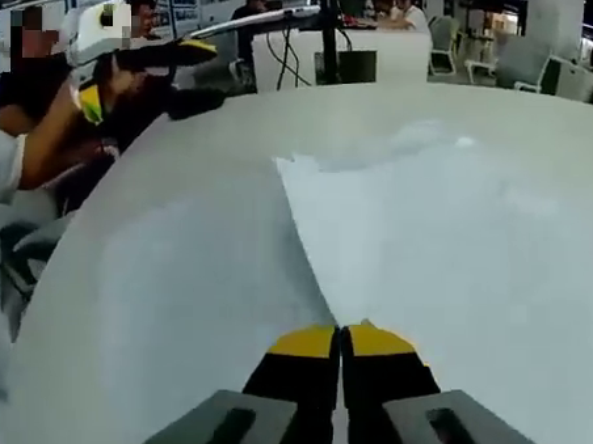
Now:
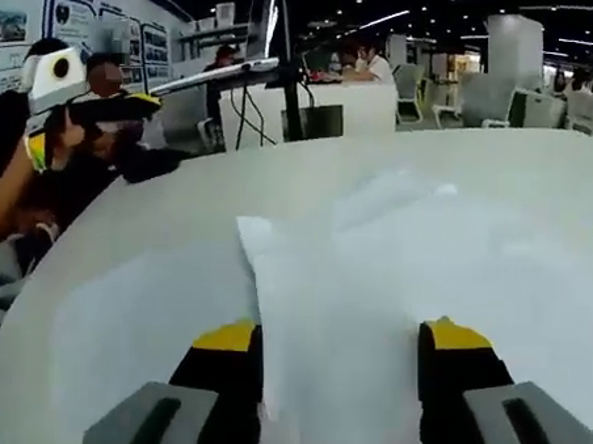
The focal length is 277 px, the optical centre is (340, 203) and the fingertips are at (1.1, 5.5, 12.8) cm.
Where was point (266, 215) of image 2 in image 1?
[303, 152]
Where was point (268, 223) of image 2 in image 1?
[305, 159]
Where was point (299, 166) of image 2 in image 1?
[335, 109]
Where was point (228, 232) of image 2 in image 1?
[267, 169]
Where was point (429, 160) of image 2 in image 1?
[456, 113]
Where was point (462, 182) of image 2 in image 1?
[482, 137]
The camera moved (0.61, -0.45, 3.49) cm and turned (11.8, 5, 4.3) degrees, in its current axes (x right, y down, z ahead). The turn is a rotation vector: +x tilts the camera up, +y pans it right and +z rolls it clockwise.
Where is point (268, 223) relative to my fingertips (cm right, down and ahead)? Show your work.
In image 1: (305, 159)
Lens distortion: too large to triangulate
Estimated depth ≈ 22.1 cm
Right of the camera ≈ -5.9 cm
Down from the camera ≈ 1.6 cm
Offset = (right, down, depth) − fingertips = (-5.9, 1.6, 22.1) − (1.1, 5.5, 12.8) = (-7.0, -3.9, 9.3) cm
Between the fingers? no
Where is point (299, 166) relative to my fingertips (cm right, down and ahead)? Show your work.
In image 1: (335, 109)
Lens distortion: small
With the camera's turn undone = (335, 109) rotated by (-11.8, -5, -4.3) degrees = (307, 170)
Shift in x = 307 − 299 = 8 px, too small to triangulate
Estimated depth ≈ 34.0 cm
Right of the camera = (x − centre x) × depth ÷ focal length = (299 − 340) × 34.0 ÷ 277 = -5.0 cm
Down from the camera = (y − centre y) × depth ÷ focal length = (166 − 203) × 34.0 ÷ 277 = -4.5 cm
Offset = (right, down, depth) − fingertips = (-5.0, -4.5, 34.0) − (1.1, 5.5, 12.8) = (-6.1, -10.0, 21.2) cm
Between the fingers? no
